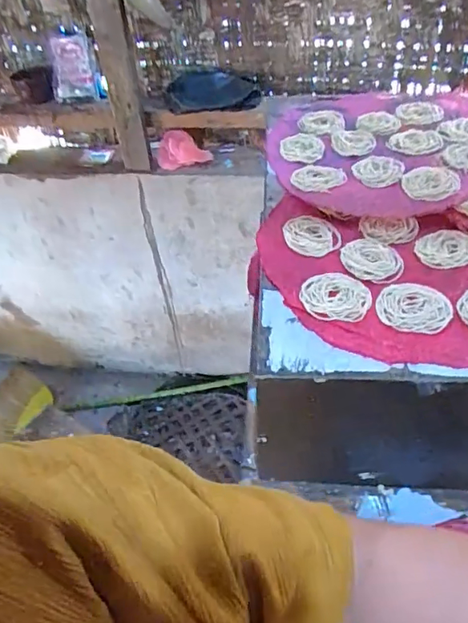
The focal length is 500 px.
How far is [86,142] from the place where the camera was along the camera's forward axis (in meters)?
1.210

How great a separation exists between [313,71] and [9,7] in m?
0.642

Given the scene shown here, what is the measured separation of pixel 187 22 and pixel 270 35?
176 mm

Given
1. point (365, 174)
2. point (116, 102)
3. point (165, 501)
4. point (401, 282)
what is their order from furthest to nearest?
1. point (116, 102)
2. point (365, 174)
3. point (401, 282)
4. point (165, 501)

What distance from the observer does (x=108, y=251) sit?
1316mm

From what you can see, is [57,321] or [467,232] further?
[57,321]

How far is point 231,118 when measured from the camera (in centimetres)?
105.9

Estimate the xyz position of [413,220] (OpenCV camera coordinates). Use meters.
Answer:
(0.223, -0.113, 0.620)

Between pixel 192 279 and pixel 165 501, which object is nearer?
pixel 165 501

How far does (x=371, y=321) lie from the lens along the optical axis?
0.522 metres

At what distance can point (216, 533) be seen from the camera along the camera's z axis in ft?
0.794

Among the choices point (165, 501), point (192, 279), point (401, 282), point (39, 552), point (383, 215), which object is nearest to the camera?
point (39, 552)

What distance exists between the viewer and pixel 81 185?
3.839ft

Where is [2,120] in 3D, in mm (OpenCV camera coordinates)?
(-531, -437, 1147)

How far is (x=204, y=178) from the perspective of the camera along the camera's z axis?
1.135 m

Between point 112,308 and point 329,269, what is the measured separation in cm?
100.8

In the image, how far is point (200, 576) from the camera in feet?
0.743

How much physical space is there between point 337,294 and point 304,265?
0.061m

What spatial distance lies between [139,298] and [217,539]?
1230mm

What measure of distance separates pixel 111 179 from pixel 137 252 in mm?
216

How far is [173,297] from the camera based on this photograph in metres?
1.419

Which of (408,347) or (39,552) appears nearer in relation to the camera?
(39,552)

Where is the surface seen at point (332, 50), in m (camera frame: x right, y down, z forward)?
(0.207, -0.551, 1.056)
